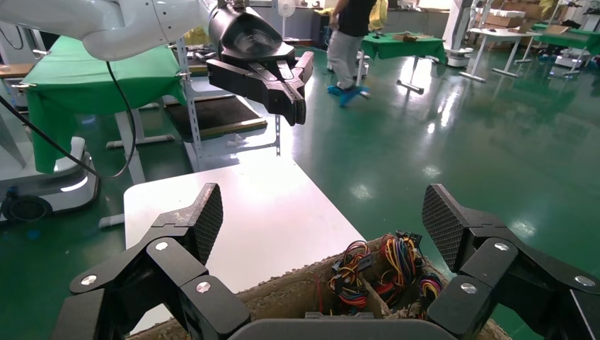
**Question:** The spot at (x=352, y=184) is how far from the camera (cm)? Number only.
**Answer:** 226.8

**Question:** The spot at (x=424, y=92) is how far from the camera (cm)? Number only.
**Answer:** 399.8

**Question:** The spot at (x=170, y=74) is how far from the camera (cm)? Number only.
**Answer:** 133.7

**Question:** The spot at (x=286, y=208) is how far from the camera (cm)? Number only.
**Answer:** 92.9

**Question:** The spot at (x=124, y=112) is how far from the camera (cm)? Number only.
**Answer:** 141.1

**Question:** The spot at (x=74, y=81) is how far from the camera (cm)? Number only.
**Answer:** 121.1

